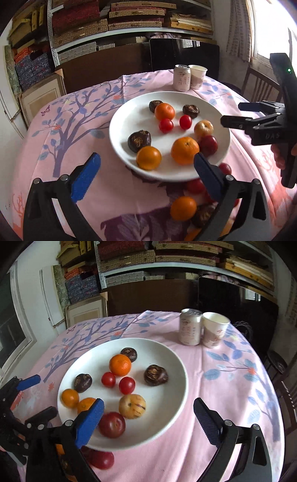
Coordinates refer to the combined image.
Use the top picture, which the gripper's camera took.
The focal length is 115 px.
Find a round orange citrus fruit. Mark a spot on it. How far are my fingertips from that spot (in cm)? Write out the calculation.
Where the fingertips would meet: at (146, 151), depth ~ 13.1 cm
Round orange citrus fruit: at (148, 157), depth ~ 15.5 cm
Ahead = object depth - fingertip depth = 15.5 - 13.1 = 2.4 cm
Right of the fingertips ~ 0.3 cm
Down from the fingertips ~ 1.5 cm
Distance = sqrt(ahead**2 + right**2 + down**2) = sqrt(2.4**2 + 0.3**2 + 1.5**2) = 2.8 cm
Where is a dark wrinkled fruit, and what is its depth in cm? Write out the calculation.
Position in the image: (138, 141)
Edge pixels: (128, 146), (150, 134)
Apparent size = sqrt((150 - 128)**2 + (146 - 134)**2) = 25 px
True size ~ 4.5 cm
Distance = focal length * true size / apparent size = 115 * 4.5 / 25 = 20.7 cm
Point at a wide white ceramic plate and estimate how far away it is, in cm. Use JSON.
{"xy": [119, 130], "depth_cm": 22.9}
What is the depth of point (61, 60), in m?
0.75
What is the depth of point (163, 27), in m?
0.86
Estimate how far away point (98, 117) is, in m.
0.30
